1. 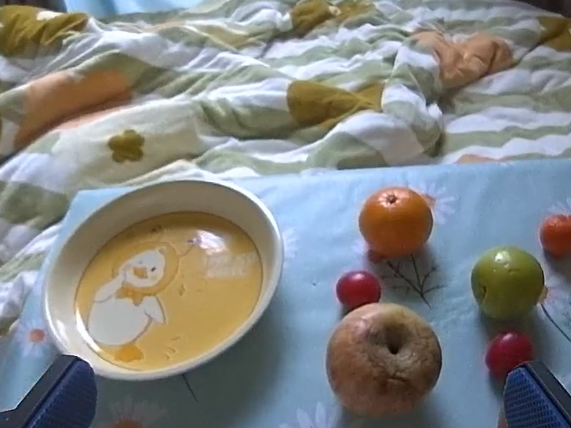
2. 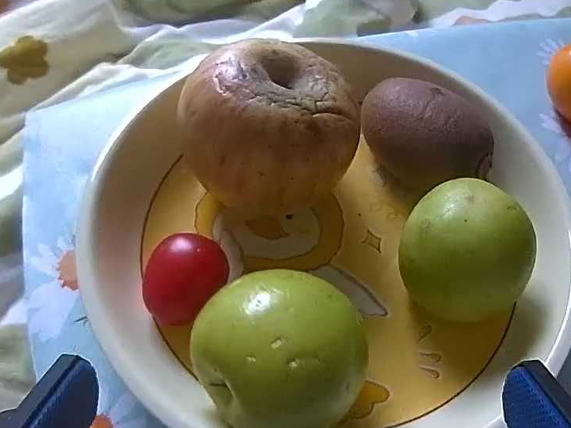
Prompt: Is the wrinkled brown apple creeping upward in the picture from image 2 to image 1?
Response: no

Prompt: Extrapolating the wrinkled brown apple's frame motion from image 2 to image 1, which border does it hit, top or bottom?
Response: bottom

